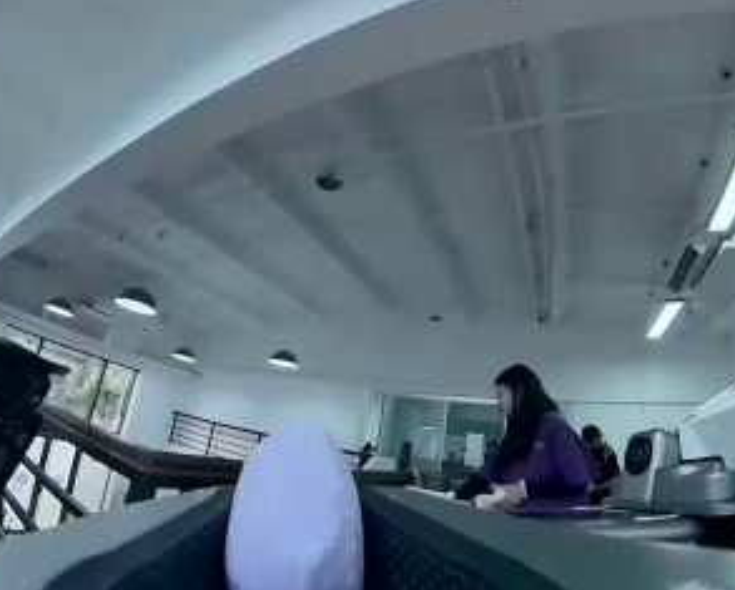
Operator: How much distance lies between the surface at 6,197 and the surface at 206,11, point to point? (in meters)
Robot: 3.56 m
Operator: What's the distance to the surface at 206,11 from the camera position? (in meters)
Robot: 2.05 m
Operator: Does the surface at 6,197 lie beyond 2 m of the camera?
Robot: Yep
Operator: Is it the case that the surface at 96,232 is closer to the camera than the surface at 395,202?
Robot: Nope
